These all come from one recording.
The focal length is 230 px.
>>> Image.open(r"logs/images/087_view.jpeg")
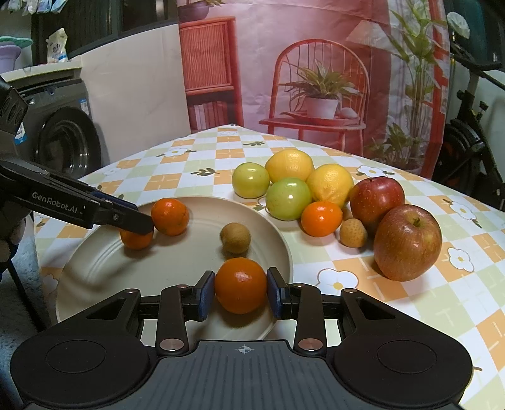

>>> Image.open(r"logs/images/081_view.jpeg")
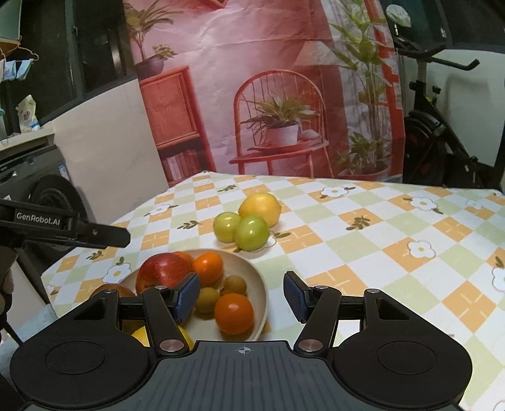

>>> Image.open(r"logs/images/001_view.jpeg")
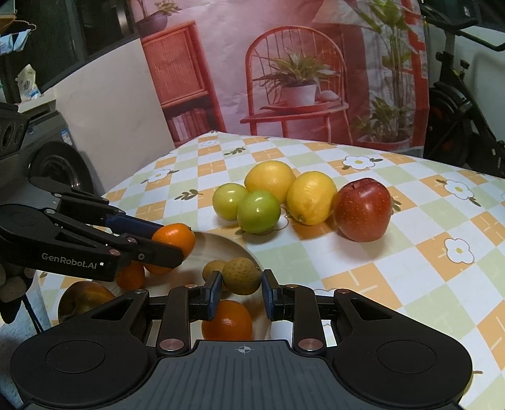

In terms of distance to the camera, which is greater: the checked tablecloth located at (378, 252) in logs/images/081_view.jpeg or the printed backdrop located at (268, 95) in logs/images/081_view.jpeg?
the printed backdrop
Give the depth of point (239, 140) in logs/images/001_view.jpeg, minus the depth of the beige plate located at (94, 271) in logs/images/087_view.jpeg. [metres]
0.356 m
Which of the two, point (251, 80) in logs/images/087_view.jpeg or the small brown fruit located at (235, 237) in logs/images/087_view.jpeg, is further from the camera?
point (251, 80) in logs/images/087_view.jpeg
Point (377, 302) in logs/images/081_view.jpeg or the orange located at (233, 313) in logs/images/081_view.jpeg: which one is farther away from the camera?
the orange located at (233, 313) in logs/images/081_view.jpeg
